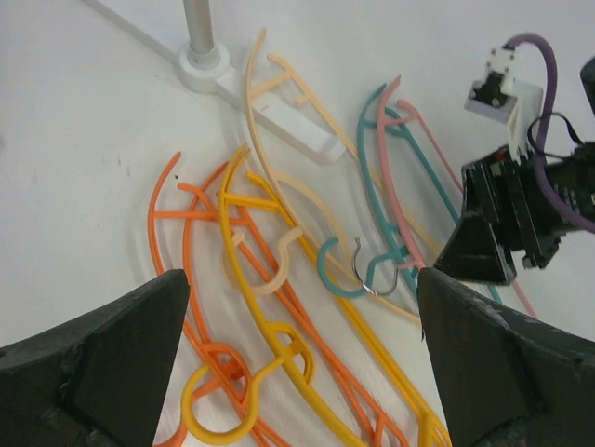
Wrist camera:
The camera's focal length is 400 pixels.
### Would pixel (56, 337) be farther from the viewpoint than pixel (582, 39)? Return a boolean.
false

### Would pixel (226, 165) be farther from the viewpoint than pixel (398, 97)? Return a boolean.
false

### Would pixel (165, 141) be farther from the viewpoint than pixel (460, 30)? Return a boolean.
false

### If I'm looking through this camera, how far away is pixel (119, 149) in cm? Just the number.
42.4

### Estimate the real-world distance between pixel (582, 39) and pixel (398, 97). Use cm. Just the number.
32.6

